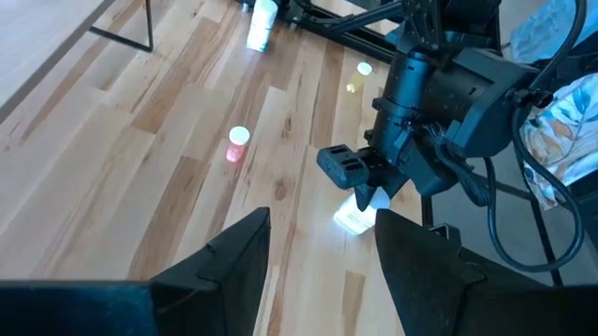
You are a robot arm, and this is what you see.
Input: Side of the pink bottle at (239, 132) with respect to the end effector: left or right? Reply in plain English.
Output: The side of the gripper that the pink bottle at (239, 132) is on is the left.
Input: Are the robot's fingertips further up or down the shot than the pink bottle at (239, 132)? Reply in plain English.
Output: The robot's fingertips are further down in the shot.
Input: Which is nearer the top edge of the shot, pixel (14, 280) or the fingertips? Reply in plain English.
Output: The fingertips are closer to the top edge than pixel (14, 280).
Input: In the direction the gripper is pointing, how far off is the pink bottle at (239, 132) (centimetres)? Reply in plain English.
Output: Counting only the direction the gripper points, the pink bottle at (239, 132) is ahead of the jaw tips by 31.0 centimetres.
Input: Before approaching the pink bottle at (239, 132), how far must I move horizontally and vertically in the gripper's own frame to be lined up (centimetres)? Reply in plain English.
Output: In the gripper's frame, pointing the fingers straight at the pink bottle at (239, 132) calls for a shift of 9.5 centimetres left and 3.6 centimetres down.
